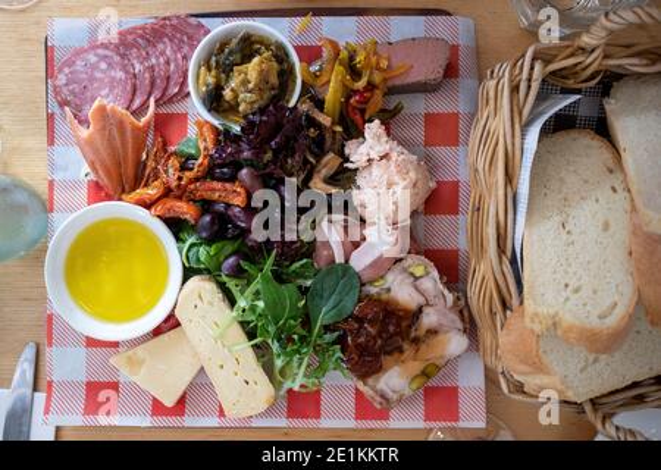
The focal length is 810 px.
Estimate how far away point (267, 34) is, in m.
0.513
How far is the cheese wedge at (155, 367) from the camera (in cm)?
53.9
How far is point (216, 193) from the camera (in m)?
0.519
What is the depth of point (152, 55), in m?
0.545
